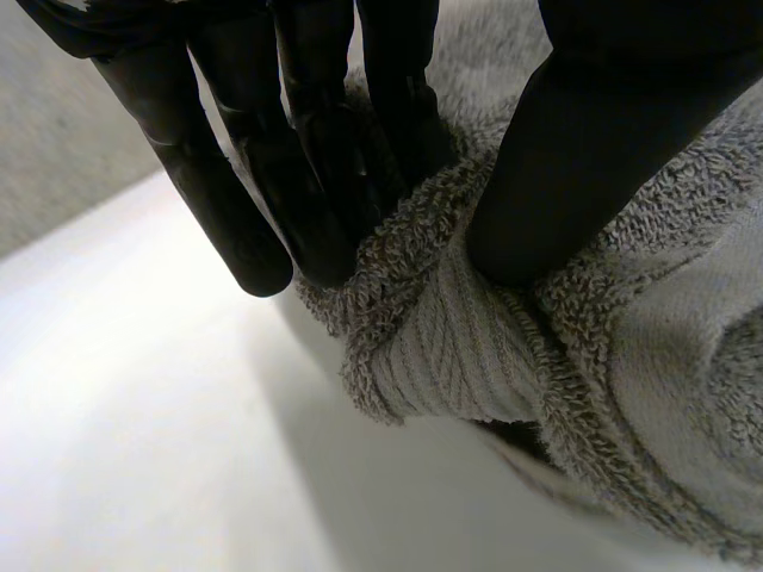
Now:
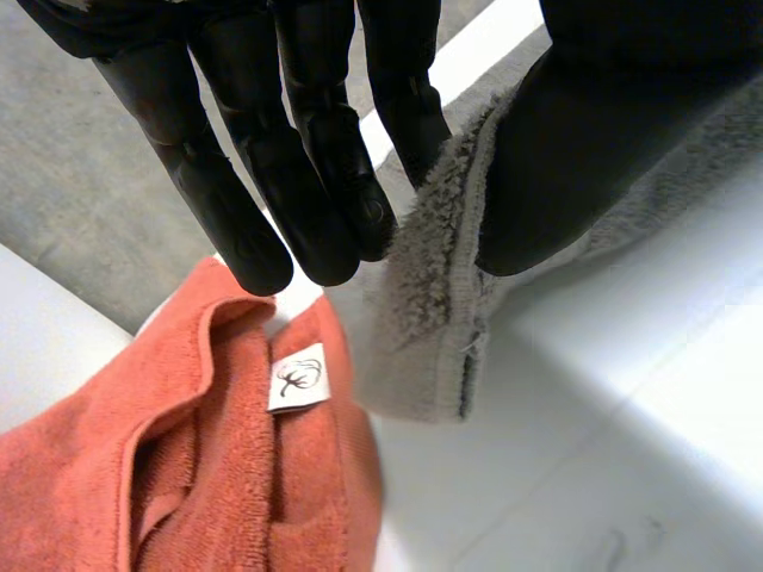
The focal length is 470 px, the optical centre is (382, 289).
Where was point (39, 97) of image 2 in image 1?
out of view
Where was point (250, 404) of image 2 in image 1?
out of view
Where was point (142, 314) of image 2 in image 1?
out of view
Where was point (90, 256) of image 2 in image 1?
out of view
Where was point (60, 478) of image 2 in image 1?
out of view
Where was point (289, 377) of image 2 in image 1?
out of view
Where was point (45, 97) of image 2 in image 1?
out of view
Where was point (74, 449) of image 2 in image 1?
out of view
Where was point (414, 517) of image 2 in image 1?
out of view
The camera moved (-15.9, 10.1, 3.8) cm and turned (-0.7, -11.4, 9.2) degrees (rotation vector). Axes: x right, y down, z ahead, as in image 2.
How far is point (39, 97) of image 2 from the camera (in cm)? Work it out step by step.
In image 1: out of view, so can't triangulate
Estimated depth ≈ 50.2 cm
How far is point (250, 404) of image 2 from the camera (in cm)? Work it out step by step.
In image 1: out of view, so can't triangulate
Estimated depth ≈ 23.5 cm
